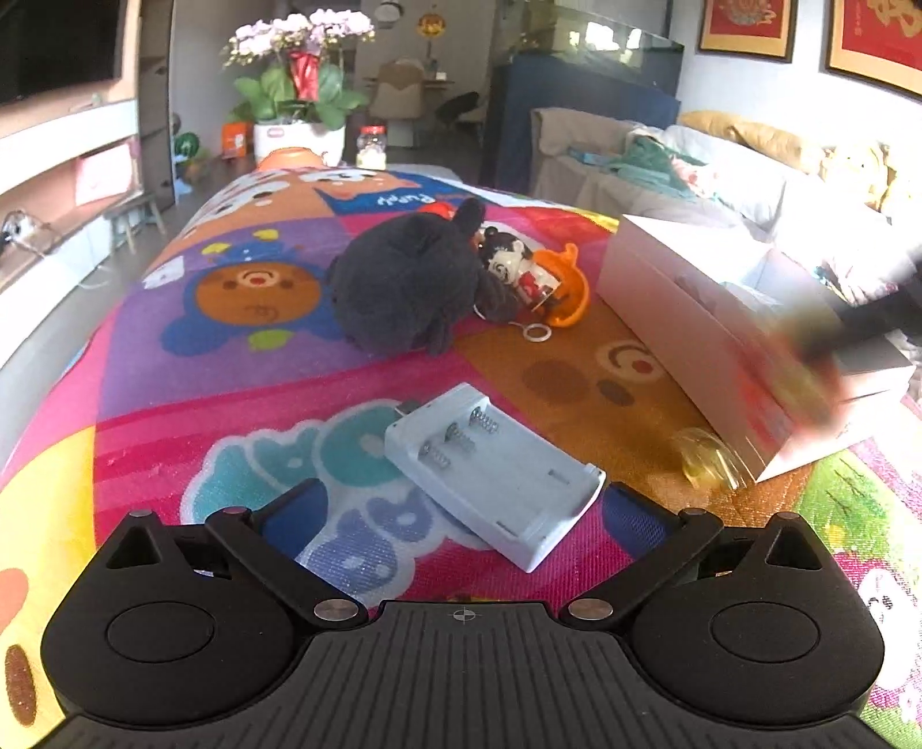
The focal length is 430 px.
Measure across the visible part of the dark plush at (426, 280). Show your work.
Real span ≈ 8.1 cm
Opposite edges: (336, 320), (481, 257)
Span in the image = √((481 - 336)² + (320 - 257)²) = 158 px
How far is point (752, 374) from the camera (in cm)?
17.9
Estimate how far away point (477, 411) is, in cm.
17.3
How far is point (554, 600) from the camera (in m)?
0.133
